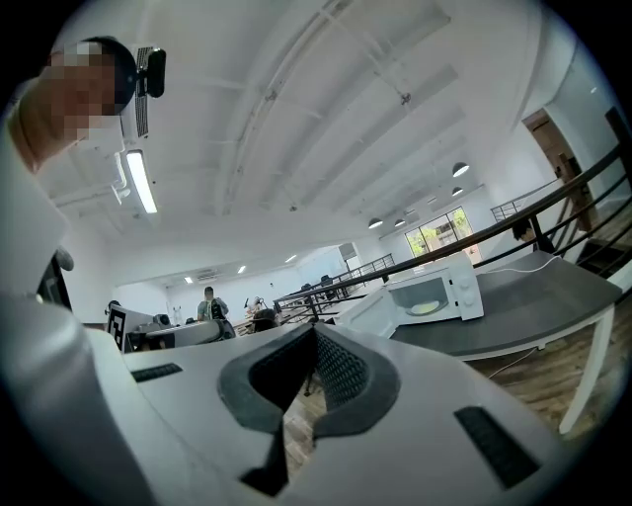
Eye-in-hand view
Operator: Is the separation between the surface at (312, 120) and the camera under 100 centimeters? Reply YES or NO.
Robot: NO.
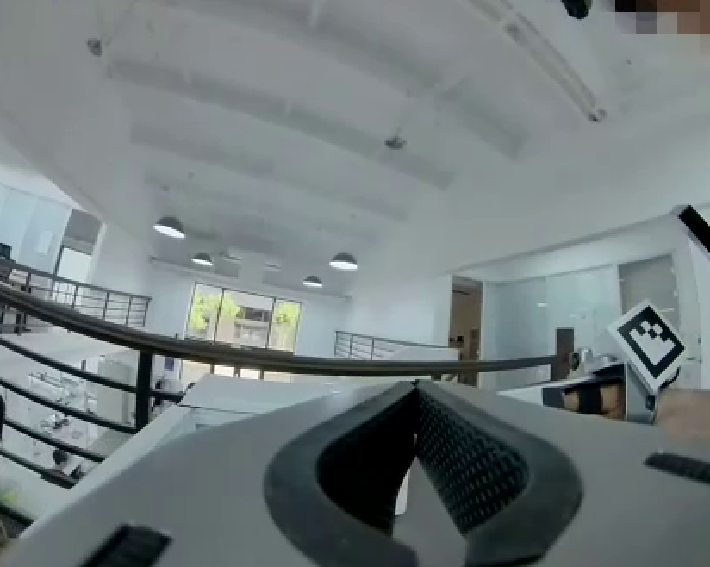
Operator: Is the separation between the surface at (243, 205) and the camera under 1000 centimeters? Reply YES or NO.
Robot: YES.
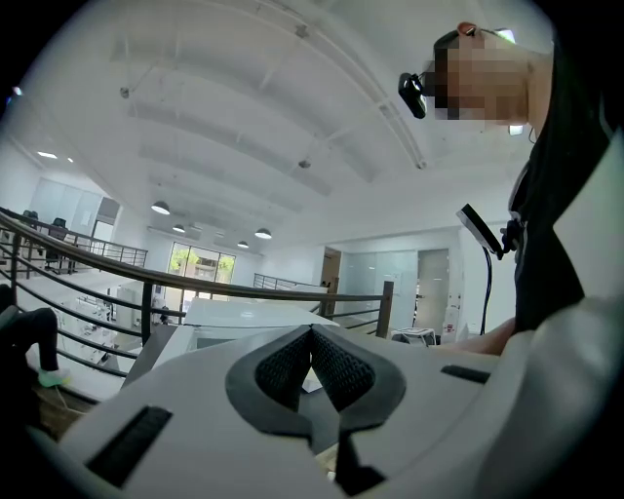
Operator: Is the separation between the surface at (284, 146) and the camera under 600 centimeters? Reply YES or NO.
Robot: YES.
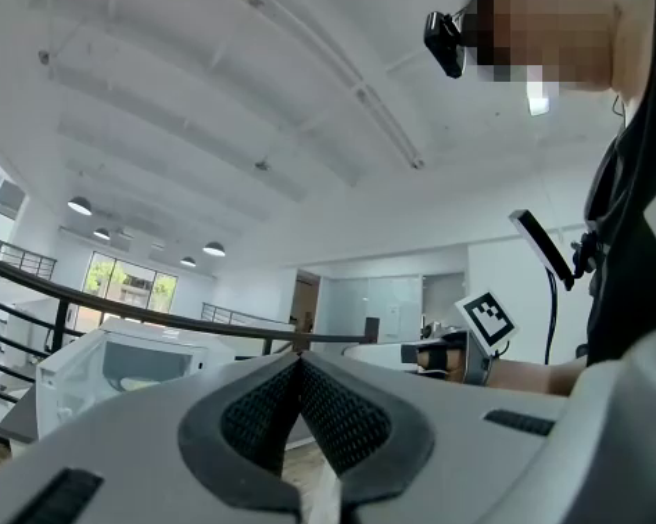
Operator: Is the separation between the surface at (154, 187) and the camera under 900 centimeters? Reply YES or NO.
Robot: YES.
